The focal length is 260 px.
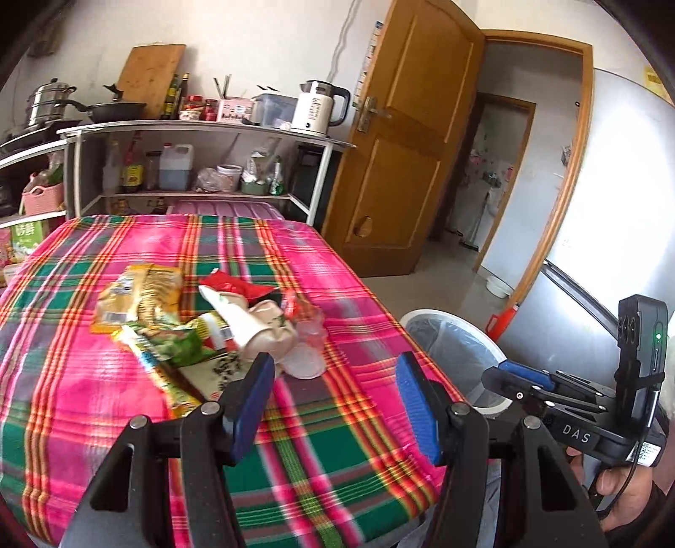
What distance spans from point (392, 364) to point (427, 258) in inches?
86.22

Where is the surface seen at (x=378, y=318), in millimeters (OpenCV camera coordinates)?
(59, 38, 338)

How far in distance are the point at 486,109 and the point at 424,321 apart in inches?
132.27

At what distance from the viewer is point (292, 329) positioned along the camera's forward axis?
0.22 meters

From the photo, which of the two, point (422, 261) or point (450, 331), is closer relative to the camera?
point (450, 331)

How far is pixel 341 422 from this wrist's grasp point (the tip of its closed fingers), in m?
0.10

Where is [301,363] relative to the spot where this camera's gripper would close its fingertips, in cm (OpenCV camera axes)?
(-3.0, 3.4, 10.7)

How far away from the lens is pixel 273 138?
0.99 metres

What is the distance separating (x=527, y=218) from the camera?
1.87 m

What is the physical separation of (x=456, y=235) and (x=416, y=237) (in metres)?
1.88

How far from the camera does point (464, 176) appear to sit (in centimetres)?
275.0

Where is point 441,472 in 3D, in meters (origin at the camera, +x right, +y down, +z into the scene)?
(0.087, 0.147, 0.158)

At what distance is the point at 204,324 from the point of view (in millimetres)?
204

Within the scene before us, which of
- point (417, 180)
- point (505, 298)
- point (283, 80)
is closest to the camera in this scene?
point (283, 80)

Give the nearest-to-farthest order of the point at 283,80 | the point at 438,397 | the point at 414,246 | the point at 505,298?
the point at 438,397 → the point at 283,80 → the point at 414,246 → the point at 505,298

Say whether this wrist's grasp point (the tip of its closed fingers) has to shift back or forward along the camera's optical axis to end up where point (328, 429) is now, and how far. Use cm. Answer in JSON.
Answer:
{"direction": "forward", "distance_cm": 5.4}

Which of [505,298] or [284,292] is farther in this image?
[505,298]

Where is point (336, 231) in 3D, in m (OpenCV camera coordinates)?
(0.016, -0.292, 1.284)

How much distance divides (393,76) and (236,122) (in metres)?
0.75

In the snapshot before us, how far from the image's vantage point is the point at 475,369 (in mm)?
450

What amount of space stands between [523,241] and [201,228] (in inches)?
100.29

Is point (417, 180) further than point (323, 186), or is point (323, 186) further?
point (417, 180)

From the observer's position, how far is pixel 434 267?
2.11 meters

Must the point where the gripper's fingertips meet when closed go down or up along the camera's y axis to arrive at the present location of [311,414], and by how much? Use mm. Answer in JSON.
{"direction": "down", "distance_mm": 66}

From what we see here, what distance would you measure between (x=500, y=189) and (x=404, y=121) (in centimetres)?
283.4

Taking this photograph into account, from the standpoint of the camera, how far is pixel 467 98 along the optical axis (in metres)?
1.13

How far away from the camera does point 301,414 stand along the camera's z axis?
0.19 metres
